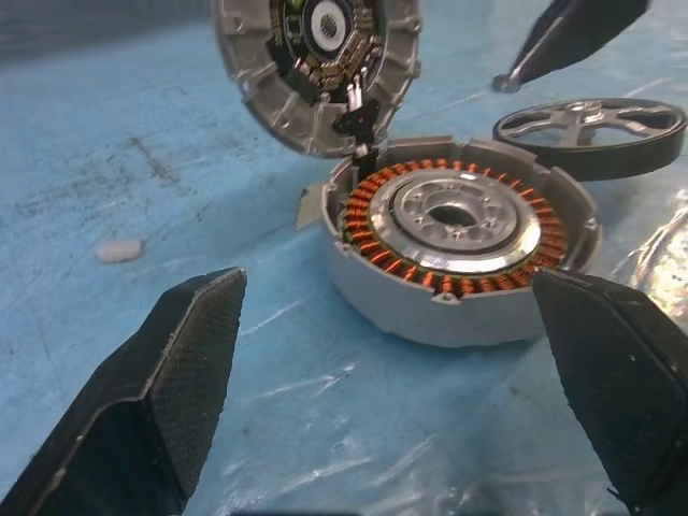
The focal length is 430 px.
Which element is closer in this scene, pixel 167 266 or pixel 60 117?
pixel 167 266

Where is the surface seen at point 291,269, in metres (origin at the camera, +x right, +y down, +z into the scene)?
(-0.021, 0.004, 0.166)

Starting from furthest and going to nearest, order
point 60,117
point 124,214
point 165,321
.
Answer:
point 60,117
point 124,214
point 165,321

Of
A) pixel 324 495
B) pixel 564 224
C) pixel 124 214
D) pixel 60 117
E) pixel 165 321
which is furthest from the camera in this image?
pixel 60 117

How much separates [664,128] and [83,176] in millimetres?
273

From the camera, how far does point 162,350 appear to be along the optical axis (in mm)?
65

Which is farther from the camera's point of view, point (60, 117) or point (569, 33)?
point (60, 117)

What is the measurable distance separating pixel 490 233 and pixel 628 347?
76 mm

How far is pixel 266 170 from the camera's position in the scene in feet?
0.705

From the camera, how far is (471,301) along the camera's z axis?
118 millimetres

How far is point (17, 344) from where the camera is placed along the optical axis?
14.1 centimetres

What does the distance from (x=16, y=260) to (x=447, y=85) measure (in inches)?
10.83

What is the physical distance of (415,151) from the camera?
17.7cm

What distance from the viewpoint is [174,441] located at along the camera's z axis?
0.214 feet

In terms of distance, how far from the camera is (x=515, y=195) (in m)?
0.155

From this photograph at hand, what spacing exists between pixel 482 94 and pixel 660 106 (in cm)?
11.8

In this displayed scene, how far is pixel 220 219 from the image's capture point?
18.7cm

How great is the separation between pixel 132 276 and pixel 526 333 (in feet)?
0.468

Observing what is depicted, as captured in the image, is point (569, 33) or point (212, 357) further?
point (569, 33)

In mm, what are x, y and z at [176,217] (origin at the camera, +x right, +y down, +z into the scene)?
(-75, -18, 188)

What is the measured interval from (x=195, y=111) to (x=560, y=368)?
9.74 inches

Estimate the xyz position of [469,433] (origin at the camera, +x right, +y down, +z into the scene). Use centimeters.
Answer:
(3.5, 5.0, 11.9)

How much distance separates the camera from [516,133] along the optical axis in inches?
8.51
